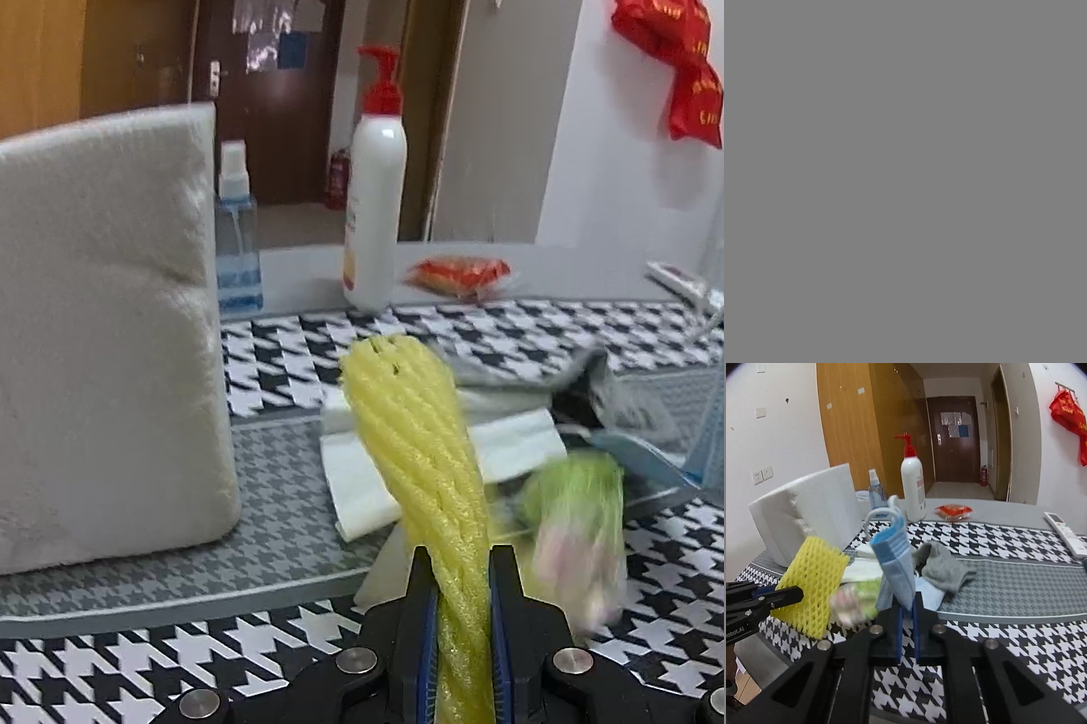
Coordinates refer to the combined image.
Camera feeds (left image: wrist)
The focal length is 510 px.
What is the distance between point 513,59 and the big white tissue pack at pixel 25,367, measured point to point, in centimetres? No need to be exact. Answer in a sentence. Point 513,59 and the big white tissue pack at pixel 25,367 are 168 centimetres apart.
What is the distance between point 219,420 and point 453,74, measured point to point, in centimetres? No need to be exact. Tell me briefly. Point 219,420 and point 453,74 are 204 centimetres apart.
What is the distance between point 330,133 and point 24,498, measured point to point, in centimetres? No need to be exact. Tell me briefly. Point 330,133 and point 24,498 are 368 centimetres apart.
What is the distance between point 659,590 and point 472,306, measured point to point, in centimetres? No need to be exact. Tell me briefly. Point 659,590 and point 472,306 are 27 centimetres apart.
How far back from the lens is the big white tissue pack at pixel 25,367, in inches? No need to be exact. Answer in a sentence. Along the camera's viewing axis, the big white tissue pack at pixel 25,367 is 5 inches out.
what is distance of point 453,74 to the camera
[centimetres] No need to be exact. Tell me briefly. The camera is separated from point 453,74 by 179 centimetres.
